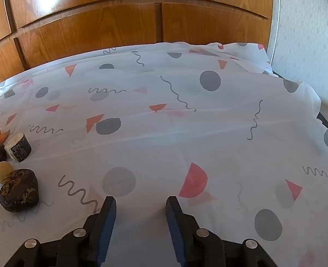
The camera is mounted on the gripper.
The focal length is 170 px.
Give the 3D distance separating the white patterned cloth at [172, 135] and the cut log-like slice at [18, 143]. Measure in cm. 17.9
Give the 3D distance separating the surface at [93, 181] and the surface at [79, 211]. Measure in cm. 3.1
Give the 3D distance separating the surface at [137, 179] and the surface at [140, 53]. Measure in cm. 25.6
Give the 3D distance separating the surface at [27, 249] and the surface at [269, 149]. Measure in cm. 23.2
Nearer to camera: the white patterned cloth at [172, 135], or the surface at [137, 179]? surface at [137, 179]
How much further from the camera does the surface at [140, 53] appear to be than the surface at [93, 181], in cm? 16.5
